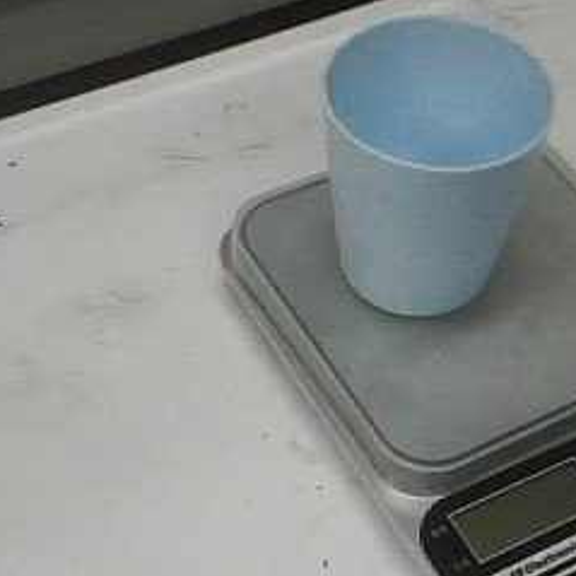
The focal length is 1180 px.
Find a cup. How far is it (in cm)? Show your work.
Location: (439, 107)
Endpoints: (439, 18), (439, 314)
Size in the image = 314 - 18 = 296 px
Actual size ≈ 10.1 cm
Depth = focal length * actual size / size in the image = 1180 * 10.1 / 296 = 40.3 cm
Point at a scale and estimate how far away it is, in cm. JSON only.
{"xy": [553, 437], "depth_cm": 42.0}
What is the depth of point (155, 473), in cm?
43.4
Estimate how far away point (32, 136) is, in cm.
53.8
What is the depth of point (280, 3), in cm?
59.6
